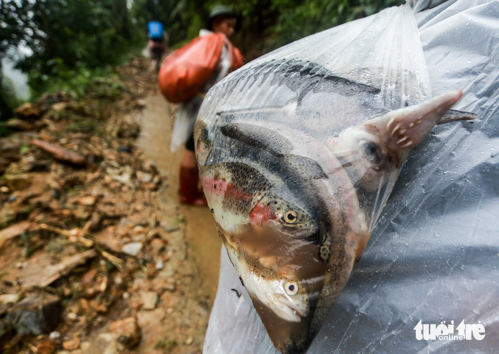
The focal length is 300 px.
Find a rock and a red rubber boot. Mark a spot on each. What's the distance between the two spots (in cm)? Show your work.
Rock: pixel (36, 314), depth: about 167.5 cm
Red rubber boot: pixel (190, 187), depth: about 285.4 cm
Offset across the image: about 91.9 cm
Depth offset = 285.4 - 167.5 = 117.9 cm
Distance = sqrt(offset across the image^2 + depth offset^2) = sqrt(91.9^2 + 117.9^2) = 149.5 cm
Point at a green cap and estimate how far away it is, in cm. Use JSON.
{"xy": [222, 12], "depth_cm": 252.8}
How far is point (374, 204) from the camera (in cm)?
90.6
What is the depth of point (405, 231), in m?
0.987
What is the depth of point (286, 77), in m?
1.041
